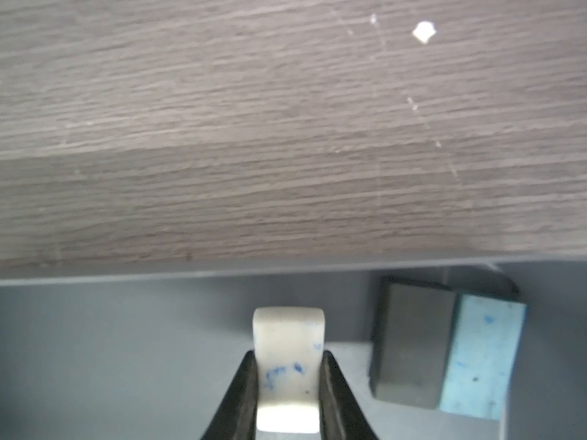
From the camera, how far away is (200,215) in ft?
0.355

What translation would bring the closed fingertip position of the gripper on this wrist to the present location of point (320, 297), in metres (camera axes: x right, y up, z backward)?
(0.011, 0.020, -0.011)

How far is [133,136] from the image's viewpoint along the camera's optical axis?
107 mm

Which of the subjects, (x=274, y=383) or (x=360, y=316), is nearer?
(x=274, y=383)

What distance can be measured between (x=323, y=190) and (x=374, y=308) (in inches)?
2.05

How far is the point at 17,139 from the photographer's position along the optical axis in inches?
4.38

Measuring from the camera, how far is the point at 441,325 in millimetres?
92

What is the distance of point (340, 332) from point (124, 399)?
0.358 ft

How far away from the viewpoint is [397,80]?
0.318 feet

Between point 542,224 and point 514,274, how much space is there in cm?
2.2

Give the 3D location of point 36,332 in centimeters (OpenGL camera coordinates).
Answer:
(-12.5, -5.1, -12.0)

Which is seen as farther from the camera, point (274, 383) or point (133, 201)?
point (133, 201)

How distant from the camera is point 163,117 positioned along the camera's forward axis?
10.5 cm

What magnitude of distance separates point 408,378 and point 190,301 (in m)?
0.095

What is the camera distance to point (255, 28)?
99 millimetres

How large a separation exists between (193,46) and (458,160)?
115 mm

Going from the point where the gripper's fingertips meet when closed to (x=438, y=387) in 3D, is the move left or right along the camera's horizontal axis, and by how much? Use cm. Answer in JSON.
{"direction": "right", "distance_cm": 5.5}

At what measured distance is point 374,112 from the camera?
0.324 feet

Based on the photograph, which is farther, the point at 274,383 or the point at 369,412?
the point at 369,412

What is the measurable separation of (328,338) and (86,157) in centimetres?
13.0

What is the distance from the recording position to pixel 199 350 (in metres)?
0.114

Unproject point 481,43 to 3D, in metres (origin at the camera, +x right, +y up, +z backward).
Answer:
(0.072, 0.062, -0.093)

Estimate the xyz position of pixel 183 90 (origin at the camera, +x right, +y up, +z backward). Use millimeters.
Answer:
(-46, 50, -103)

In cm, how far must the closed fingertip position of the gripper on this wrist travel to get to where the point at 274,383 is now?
1.5

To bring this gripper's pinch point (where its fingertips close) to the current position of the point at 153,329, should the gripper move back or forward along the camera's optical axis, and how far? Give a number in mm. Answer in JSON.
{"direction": "forward", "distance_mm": 20}
